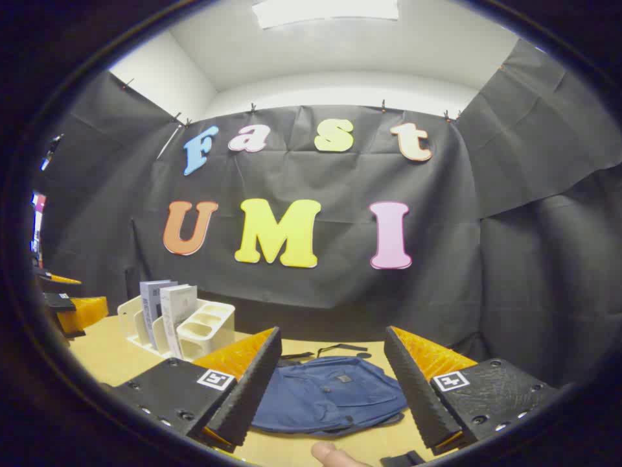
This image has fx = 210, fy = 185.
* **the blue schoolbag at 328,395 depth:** 30.7 centimetres
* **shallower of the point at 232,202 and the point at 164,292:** the point at 164,292
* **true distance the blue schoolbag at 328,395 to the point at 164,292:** 46.3 centimetres
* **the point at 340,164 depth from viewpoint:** 90.9 centimetres
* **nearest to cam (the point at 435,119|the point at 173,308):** the point at 173,308
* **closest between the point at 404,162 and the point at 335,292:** the point at 335,292
